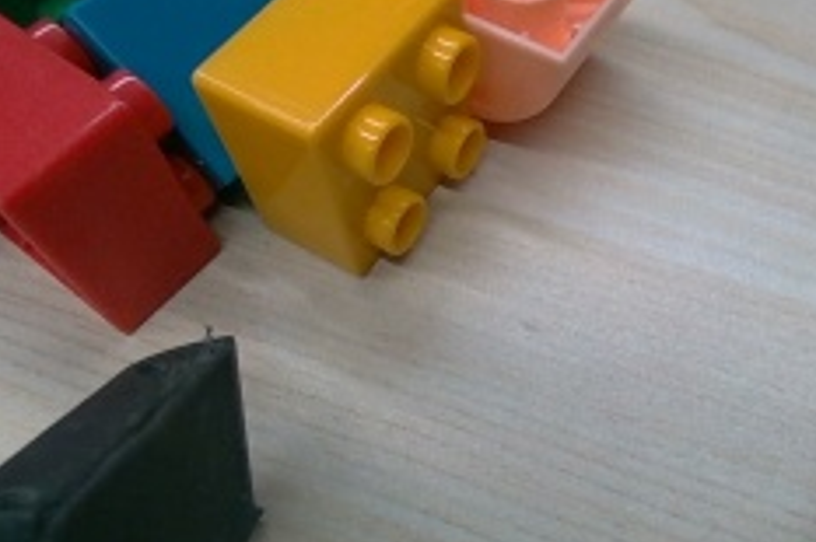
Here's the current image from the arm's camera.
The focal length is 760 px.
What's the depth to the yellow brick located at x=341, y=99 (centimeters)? It's roughly 8.9 centimeters from the lens.
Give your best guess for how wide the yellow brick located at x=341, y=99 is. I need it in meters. That'd be about 0.040 meters.
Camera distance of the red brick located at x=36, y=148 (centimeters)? I'd say 8.7 centimeters.
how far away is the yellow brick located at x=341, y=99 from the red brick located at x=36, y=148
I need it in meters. I'd say 0.035 meters.
